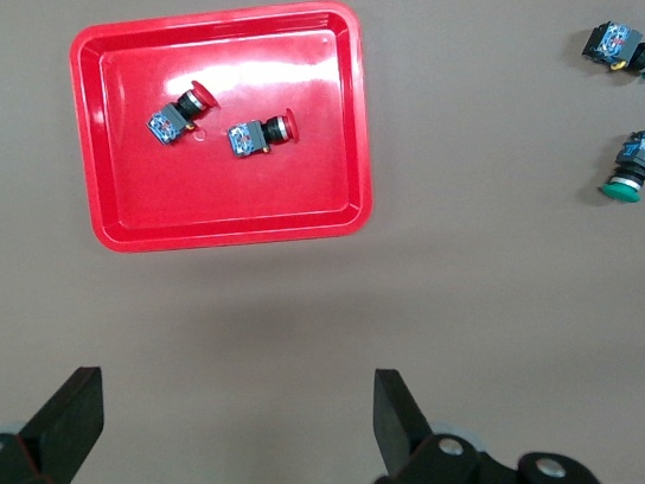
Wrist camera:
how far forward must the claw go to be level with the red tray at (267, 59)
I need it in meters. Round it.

0.39 meters forward.

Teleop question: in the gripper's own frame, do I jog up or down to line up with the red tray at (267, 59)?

Up.

